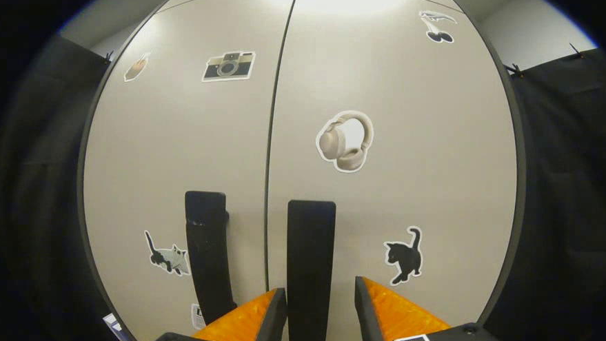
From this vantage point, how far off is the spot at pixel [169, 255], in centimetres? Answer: Approx. 18.0 centimetres
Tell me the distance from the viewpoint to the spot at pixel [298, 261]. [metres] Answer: Approx. 0.134 metres
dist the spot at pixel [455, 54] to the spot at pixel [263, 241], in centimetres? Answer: Approx. 32.1 centimetres
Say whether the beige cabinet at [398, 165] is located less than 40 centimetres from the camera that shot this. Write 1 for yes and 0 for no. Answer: 1
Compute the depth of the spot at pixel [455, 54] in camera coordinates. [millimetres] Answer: Approx. 188 millimetres
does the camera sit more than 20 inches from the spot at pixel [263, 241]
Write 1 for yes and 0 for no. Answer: 0
